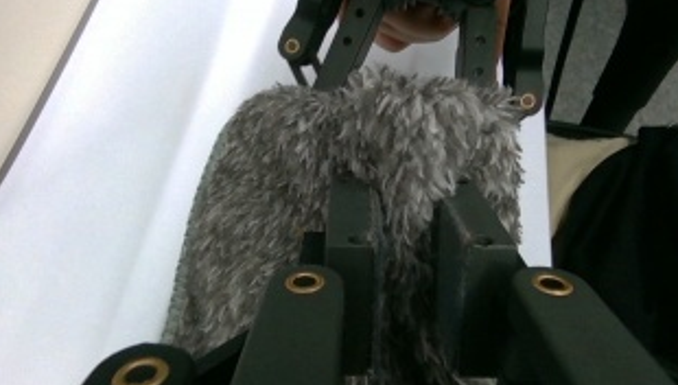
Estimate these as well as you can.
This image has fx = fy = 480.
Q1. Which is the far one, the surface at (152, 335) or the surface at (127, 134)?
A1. the surface at (127, 134)

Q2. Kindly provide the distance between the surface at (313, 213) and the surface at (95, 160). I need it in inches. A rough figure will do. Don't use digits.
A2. nine inches

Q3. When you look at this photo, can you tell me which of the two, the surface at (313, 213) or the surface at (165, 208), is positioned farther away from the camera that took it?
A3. the surface at (165, 208)

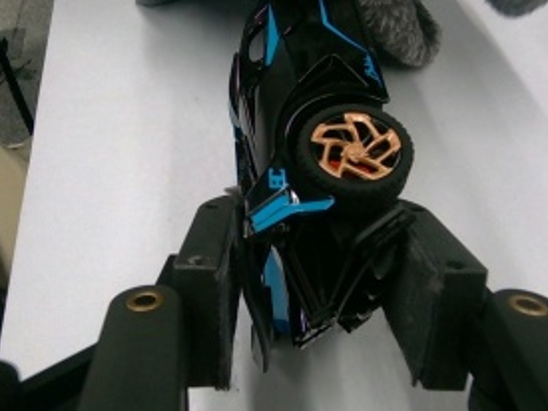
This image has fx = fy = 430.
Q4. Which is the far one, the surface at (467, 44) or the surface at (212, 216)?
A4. the surface at (467, 44)

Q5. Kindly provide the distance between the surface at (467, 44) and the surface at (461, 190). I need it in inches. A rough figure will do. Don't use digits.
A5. three inches

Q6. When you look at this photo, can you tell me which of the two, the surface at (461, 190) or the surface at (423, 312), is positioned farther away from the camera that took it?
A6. the surface at (461, 190)

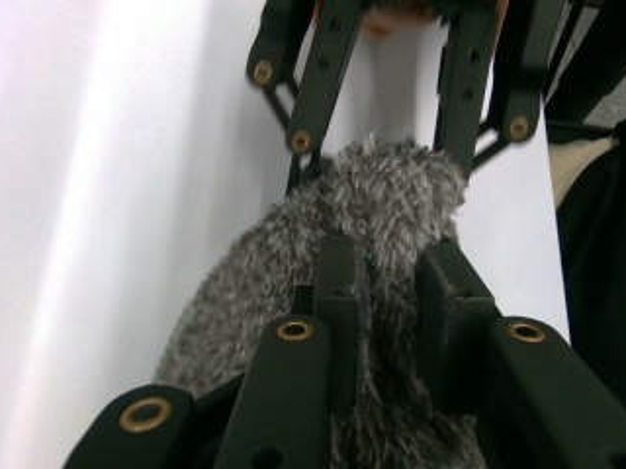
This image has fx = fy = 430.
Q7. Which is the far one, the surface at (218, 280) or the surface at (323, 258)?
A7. the surface at (218, 280)

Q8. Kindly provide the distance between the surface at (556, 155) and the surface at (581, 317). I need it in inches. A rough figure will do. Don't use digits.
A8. six inches

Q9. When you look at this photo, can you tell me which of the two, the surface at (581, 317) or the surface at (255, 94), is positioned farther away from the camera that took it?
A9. the surface at (581, 317)

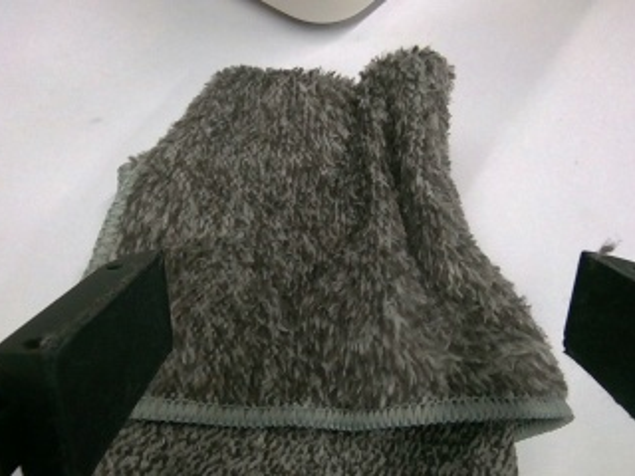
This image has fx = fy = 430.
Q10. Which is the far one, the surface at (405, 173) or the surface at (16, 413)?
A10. the surface at (405, 173)

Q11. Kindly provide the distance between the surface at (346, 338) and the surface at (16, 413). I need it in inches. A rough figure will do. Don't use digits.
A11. three inches

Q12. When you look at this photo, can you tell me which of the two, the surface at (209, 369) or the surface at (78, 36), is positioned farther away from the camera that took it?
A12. the surface at (78, 36)

